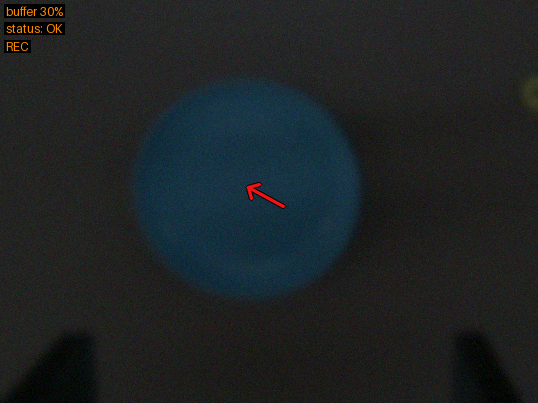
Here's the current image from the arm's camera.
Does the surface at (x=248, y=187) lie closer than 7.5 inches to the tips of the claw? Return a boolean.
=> False
